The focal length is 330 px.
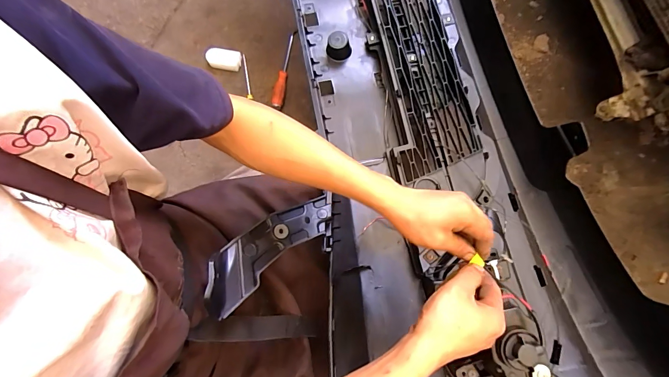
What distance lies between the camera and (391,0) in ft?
2.28

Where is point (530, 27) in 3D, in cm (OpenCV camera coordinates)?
(64.5, -53.0, 108.8)

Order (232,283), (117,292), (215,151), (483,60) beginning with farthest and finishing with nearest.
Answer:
(215,151) → (483,60) → (232,283) → (117,292)

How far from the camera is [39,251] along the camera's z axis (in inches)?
7.73

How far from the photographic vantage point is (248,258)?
435 mm

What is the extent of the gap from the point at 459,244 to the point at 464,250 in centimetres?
1.3

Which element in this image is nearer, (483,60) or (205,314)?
(205,314)

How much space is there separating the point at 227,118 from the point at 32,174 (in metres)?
0.19

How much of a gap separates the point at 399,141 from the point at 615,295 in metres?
0.42

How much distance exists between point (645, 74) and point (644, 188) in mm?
392

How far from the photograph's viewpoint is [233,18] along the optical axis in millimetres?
1084

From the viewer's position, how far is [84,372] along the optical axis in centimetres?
22.0

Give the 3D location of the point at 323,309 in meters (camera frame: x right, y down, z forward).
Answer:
(-0.020, 0.210, 0.575)

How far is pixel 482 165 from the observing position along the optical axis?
0.60 m

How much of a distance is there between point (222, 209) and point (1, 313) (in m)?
0.35

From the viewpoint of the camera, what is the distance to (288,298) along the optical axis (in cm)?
52.8

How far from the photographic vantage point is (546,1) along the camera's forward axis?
1.13 meters

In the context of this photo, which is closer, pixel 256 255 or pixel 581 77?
pixel 256 255

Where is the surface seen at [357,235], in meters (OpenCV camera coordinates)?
(0.041, 0.084, 0.596)

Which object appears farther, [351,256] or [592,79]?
[592,79]

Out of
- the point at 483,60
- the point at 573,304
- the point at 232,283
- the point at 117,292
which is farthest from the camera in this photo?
the point at 483,60

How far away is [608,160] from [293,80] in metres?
0.96

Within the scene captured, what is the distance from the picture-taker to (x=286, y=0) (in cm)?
110.5
